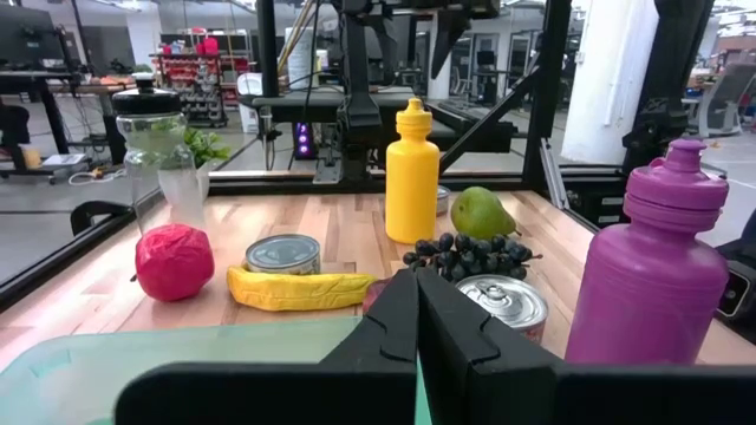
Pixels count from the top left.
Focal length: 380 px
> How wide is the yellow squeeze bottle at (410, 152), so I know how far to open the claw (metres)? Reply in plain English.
The yellow squeeze bottle at (410, 152) is roughly 0.068 metres across.
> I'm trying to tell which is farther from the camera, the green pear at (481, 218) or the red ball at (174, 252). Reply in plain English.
Looking at the green pear at (481, 218) and the red ball at (174, 252), the one further back is the green pear.
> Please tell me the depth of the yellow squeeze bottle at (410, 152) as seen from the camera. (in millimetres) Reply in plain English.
Seen from the camera, the yellow squeeze bottle at (410, 152) lies at a depth of 494 millimetres.
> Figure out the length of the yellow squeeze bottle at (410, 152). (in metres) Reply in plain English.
Tip to tip, the yellow squeeze bottle at (410, 152) measures about 0.196 metres.
